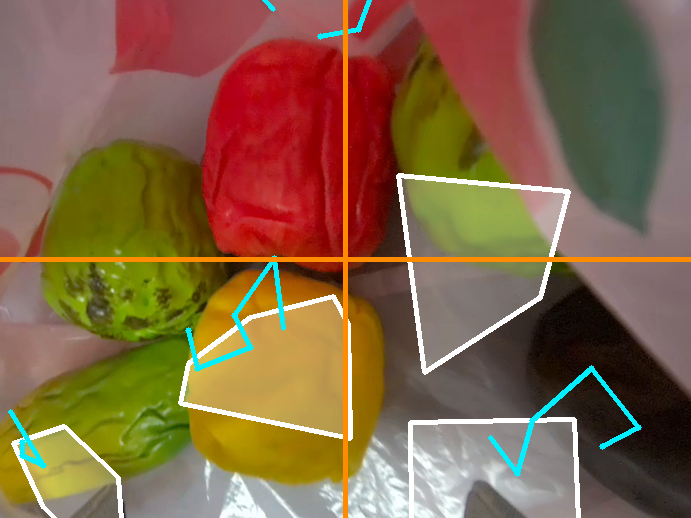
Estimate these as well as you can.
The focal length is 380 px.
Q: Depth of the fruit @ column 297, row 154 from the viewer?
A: The camera is 0.104 metres from the fruit @ column 297, row 154.
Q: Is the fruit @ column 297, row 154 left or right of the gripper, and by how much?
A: Maybe 0.003 metres to the right.
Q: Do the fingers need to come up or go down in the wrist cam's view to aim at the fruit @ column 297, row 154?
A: Camera frame says up.
